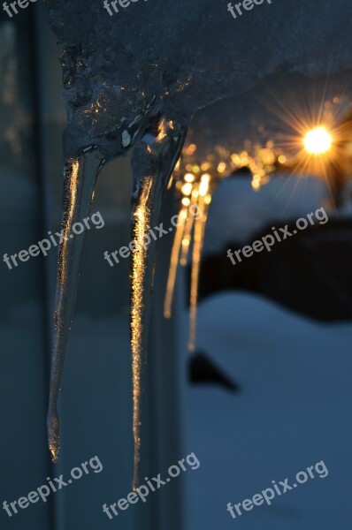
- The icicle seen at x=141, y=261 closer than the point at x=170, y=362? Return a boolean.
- True
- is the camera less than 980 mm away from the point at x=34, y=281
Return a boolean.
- True
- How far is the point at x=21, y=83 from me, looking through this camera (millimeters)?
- The point at x=21, y=83 appears at a camera distance of 740 mm.
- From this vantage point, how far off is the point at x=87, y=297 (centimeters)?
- The depth of the point at x=87, y=297 is 79 cm.
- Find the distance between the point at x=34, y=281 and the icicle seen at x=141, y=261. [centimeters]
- Between the point at x=34, y=281 and the icicle seen at x=141, y=261, the distance is 14 cm.
